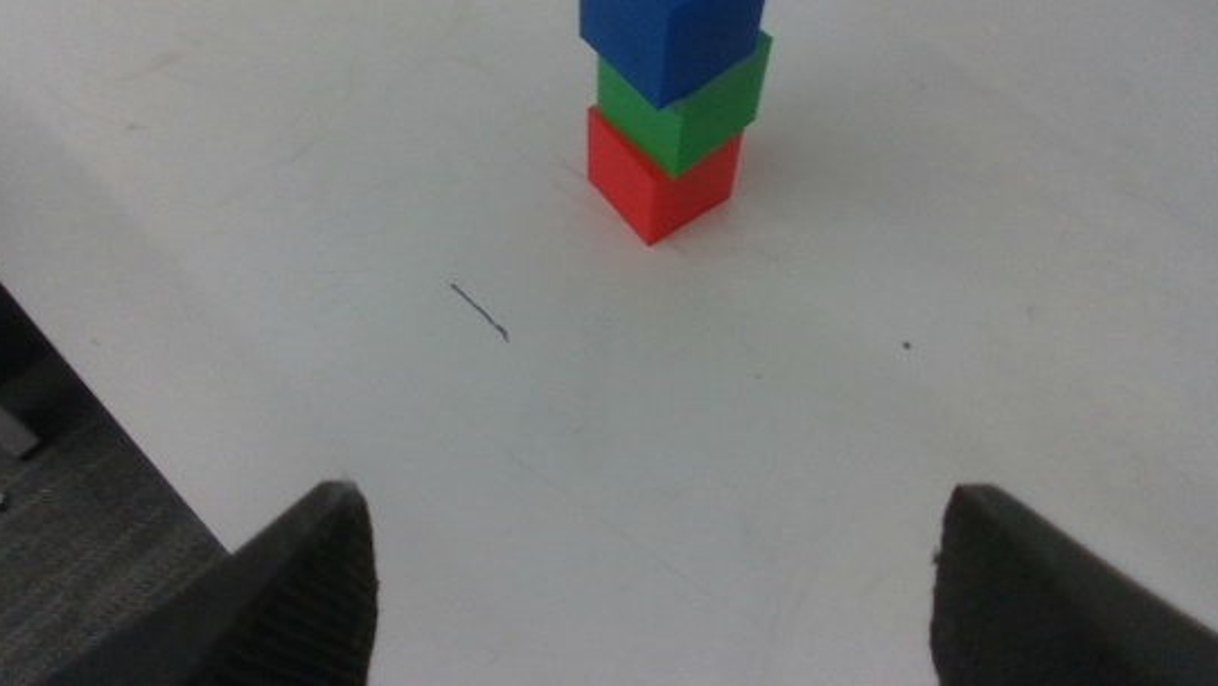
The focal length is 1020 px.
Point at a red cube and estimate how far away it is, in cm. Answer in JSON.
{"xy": [659, 201], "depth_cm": 45.1}
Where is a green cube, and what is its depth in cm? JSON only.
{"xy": [680, 132], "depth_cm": 40.7}
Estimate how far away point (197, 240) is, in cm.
47.6
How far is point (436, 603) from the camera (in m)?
0.394
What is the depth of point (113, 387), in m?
0.437
